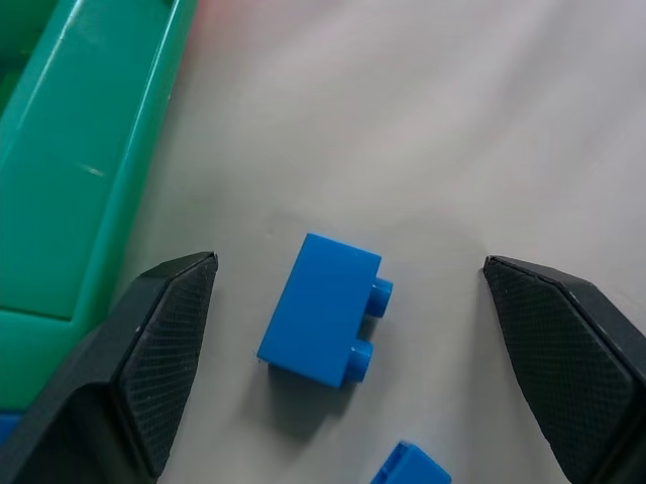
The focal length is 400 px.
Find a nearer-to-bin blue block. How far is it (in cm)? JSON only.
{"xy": [318, 312], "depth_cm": 8.7}
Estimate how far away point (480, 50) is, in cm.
13.3
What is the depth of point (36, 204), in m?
0.072
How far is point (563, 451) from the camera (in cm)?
6.9
